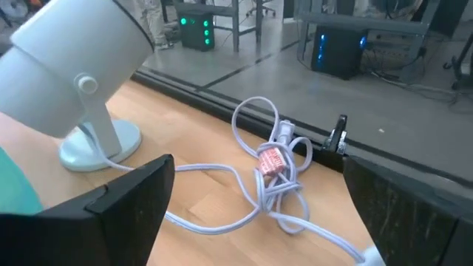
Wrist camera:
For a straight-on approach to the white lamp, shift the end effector 165 mm left and 53 mm up.
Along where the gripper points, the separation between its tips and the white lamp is 158 mm.
